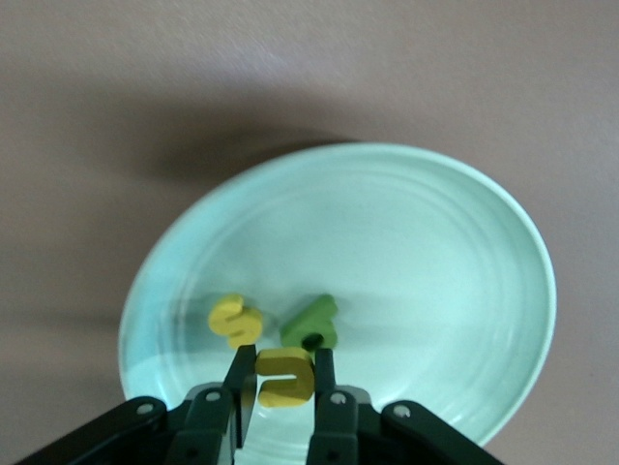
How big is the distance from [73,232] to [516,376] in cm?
22.4

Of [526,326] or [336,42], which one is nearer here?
[336,42]

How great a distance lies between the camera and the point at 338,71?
0.490ft

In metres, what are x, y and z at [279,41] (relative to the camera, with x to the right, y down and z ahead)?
(-0.013, -0.074, 0.143)

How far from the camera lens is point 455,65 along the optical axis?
0.506 ft

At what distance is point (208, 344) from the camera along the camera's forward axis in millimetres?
179

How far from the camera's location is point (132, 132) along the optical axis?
0.483 feet

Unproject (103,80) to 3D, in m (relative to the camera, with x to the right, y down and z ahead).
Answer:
(-0.079, -0.058, 0.140)

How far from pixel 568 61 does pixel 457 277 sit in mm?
106

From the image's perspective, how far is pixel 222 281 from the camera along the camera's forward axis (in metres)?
0.170

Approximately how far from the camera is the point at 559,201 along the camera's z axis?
183 mm

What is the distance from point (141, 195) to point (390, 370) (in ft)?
0.498

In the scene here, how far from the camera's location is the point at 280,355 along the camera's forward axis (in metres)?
0.145

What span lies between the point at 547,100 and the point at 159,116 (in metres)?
0.166

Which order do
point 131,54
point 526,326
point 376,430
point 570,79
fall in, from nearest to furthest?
point 376,430 < point 131,54 < point 570,79 < point 526,326

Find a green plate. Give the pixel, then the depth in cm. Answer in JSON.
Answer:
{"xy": [464, 292], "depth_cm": 18.9}

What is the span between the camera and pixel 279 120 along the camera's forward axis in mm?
153

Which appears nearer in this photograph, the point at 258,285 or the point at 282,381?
the point at 282,381
